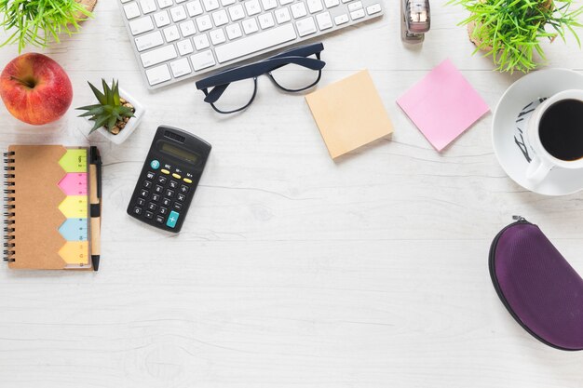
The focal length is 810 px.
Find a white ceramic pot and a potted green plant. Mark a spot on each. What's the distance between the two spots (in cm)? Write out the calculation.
White ceramic pot: at (129, 123), depth ≈ 88.2 cm
Potted green plant: at (113, 113), depth ≈ 86.3 cm
Gap across the image ≈ 1.7 cm
Depth gap = 88.2 - 86.3 = 1.9 cm
Total distance = √(gap across the image² + depth gap²) = √(1.7² + 1.9²) = 2.5 cm
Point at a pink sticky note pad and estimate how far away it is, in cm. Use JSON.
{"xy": [442, 105], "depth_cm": 90.3}
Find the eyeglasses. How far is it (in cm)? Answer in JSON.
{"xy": [246, 77], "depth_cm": 88.7}
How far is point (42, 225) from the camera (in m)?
0.90
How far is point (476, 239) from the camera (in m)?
0.91
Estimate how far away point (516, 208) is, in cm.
91.0
